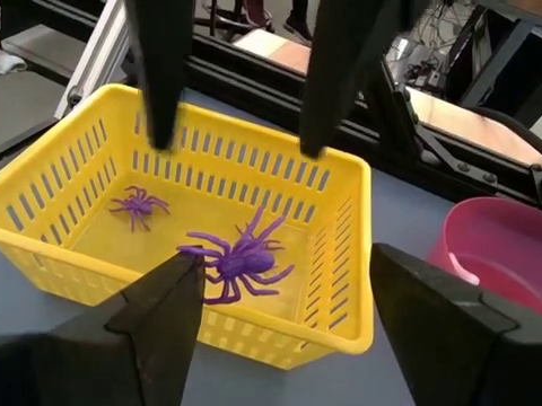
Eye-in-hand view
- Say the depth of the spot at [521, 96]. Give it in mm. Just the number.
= 1944
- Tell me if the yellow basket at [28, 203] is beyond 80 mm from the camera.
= Yes
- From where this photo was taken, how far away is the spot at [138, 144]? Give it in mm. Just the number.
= 216
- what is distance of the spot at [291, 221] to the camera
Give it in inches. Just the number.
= 9.0
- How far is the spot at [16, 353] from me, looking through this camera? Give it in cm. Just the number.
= 3.4
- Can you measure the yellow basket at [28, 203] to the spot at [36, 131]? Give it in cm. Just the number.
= 11.7
